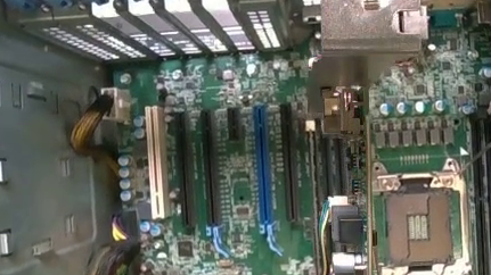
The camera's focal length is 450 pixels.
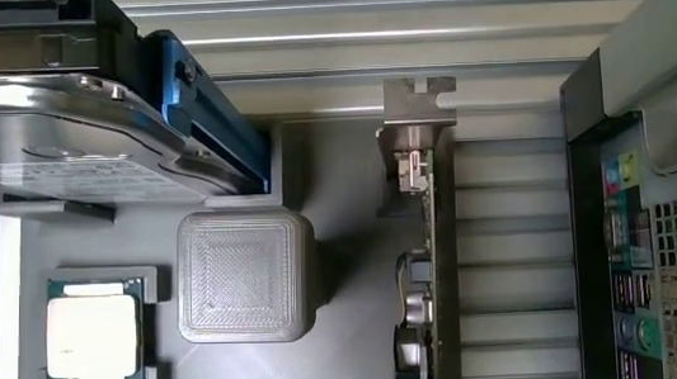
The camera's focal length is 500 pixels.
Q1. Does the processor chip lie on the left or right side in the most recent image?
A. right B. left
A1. B

